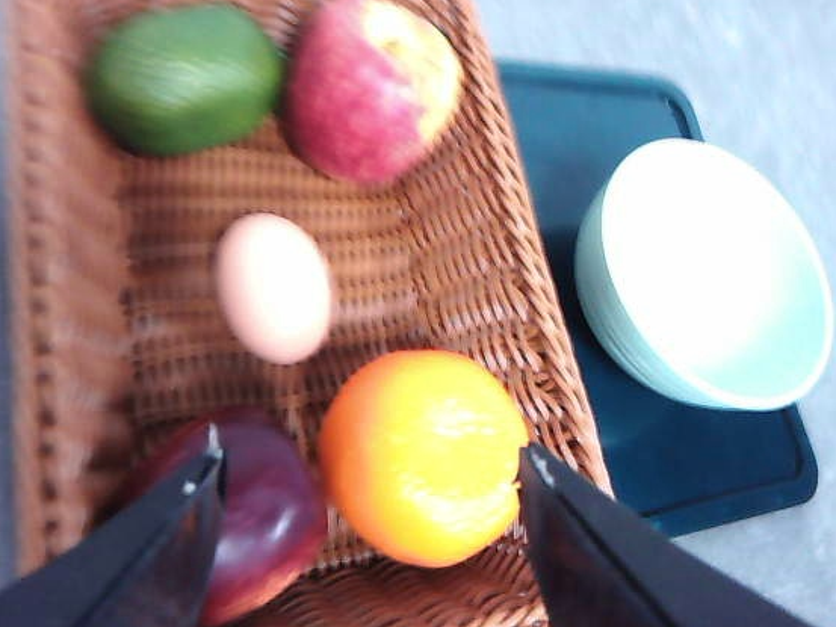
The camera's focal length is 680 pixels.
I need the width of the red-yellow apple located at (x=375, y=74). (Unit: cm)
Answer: About 7.0 cm, judging by the image.
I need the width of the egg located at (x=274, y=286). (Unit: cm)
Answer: About 4.5 cm, judging by the image.
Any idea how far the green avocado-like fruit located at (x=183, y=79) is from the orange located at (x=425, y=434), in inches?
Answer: I get 6.2 in.
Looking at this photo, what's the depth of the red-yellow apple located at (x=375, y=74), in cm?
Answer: I'd estimate 26.8 cm.
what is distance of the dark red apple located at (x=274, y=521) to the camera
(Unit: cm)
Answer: I'd say 20.7 cm.
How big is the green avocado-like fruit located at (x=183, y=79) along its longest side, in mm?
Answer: Best guess, 77 mm.
